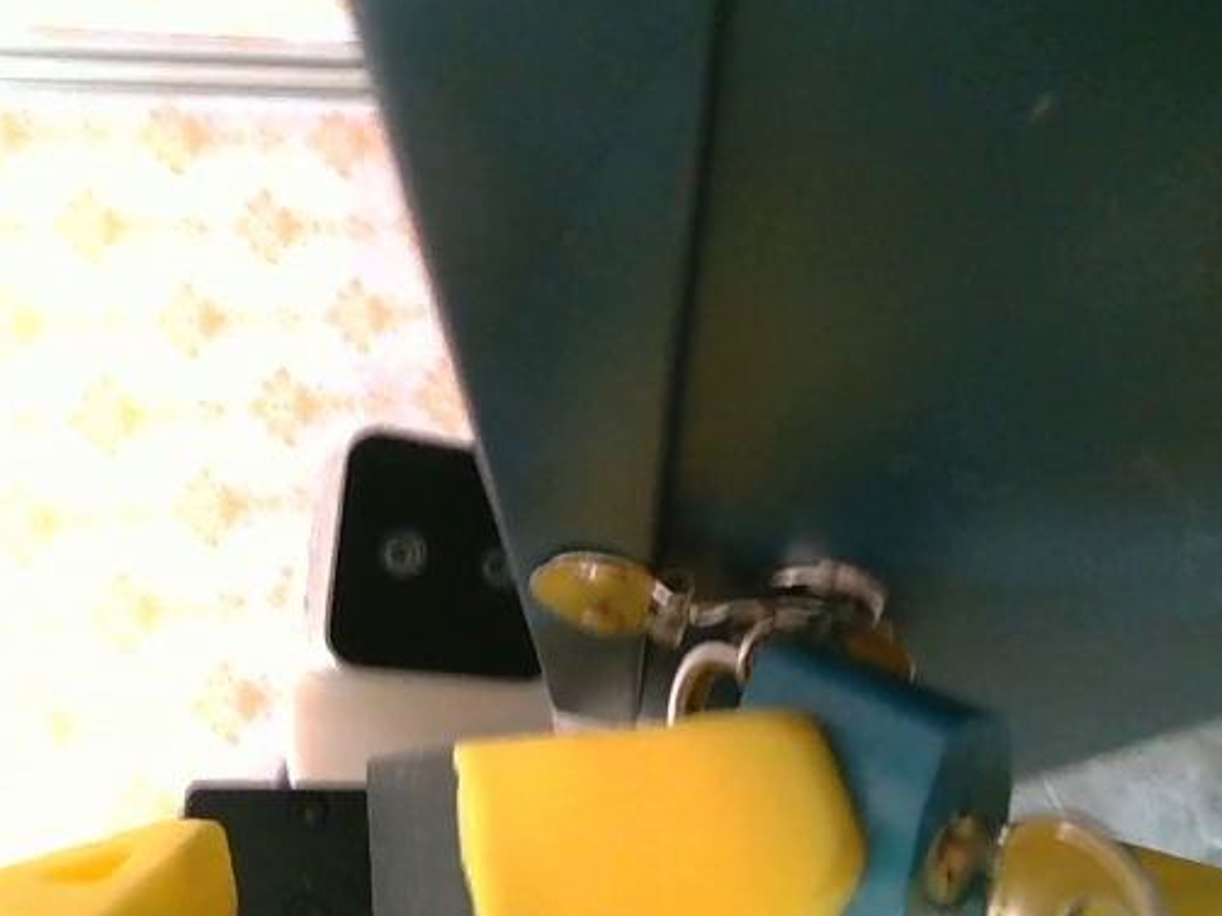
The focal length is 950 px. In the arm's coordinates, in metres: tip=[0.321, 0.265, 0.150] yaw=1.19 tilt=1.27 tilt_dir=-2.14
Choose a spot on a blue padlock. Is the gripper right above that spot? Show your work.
Blue padlock: at (902, 786)
Going straight down, the gripper lands at: (611, 867)
Gap right in the picture ≈ 0.022 m
Gap up in the picture ≈ 0.018 m
Picture right, in the arm's axes = (cos(yaw), sin(yaw)) = (cos(1.19), sin(1.19)) = (0.372, 0.928)
Picture up, in the arm's axes = (-sin(yaw), cos(yaw)) = (-0.928, 0.372)
Move = gap right · picture right + gap up · picture up = 0.022 · (0.372, 0.928) + 0.018 · (-0.928, 0.372) = (-0.009, 0.027) m
Target = tip + move = (0.321, 0.265) + (-0.009, 0.027) = (0.312, 0.292) m
Distance to move = √((-0.009)² + 0.027²) = 0.028 m
Lined up (within 0.02 m)? 0.028 ≥ 0.02, so no
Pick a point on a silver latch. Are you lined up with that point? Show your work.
Silver latch: at (598, 591)
Going straight down, the gripper lands at: (611, 867)
Gap right in the picture ≈ -0.018 m
Gap up in the picture ≈ 0.022 m
Picture right, in the arm's axes = (cos(yaw), sin(yaw)) = (cos(1.19), sin(1.19)) = (0.372, 0.928)
Picture up, in the arm's axes = (-sin(yaw), cos(yaw)) = (-0.928, 0.372)
Move = gap right · picture right + gap up · picture up = -0.018 · (0.372, 0.928) + 0.022 · (-0.928, 0.372) = (-0.027, -0.009) m
Target = tip + move = (0.321, 0.265) + (-0.027, -0.009) = (0.294, 0.256) m
Distance to move = √((-0.027)² + (-0.009)²) = 0.028 m
Lined up (within 0.02 m)? 0.028 ≥ 0.02, so no
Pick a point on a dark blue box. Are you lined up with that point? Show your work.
Dark blue box: at (987, 300)
Going straight down, the gripper lands at: (611, 867)
Gap right in the picture ≈ 0.030 m
Gap up in the picture ≈ 0.056 m
Picture right, in the arm's axes = (cos(yaw), sin(yaw)) = (cos(1.19), sin(1.19)) = (0.372, 0.928)
Picture up, in the arm's axes = (-sin(yaw), cos(yaw)) = (-0.928, 0.372)
Move = gap right · picture right + gap up · picture up = 0.030 · (0.372, 0.928) + 0.056 · (-0.928, 0.372) = (-0.041, 0.049) m
Target = tip + move = (0.321, 0.265) + (-0.041, 0.049) = (0.280, 0.314) m
Distance to move = √((-0.041)² + 0.049²) = 0.064 m
Lined up (within 0.02 m)? 0.064 ≥ 0.02, so no
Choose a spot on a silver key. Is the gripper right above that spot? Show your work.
Silver key: at (1065, 902)
Going straight down, the gripper lands at: (611, 867)
Gap right in the picture ≈ 0.024 m
Gap up in the picture ≈ 0.007 m (measured in the arm's xy plane; from this camera angle, the point appears below the landing spot)
Picture right, in the arm's axes = (cos(yaw), sin(yaw)) = (cos(1.19), sin(1.19)) = (0.372, 0.928)
Picture up, in the arm's axes = (-sin(yaw), cos(yaw)) = (-0.928, 0.372)
Move = gap right · picture right + gap up · picture up = 0.024 · (0.372, 0.928) + 0.007 · (-0.928, 0.372) = (0.002, 0.025) m
Target = tip + move = (0.321, 0.265) + (0.002, 0.025) = (0.323, 0.290) m
Distance to move = √(0.002² + 0.025²) = 0.025 m
Lined up (within 0.02 m)? 0.025 ≥ 0.02, so no
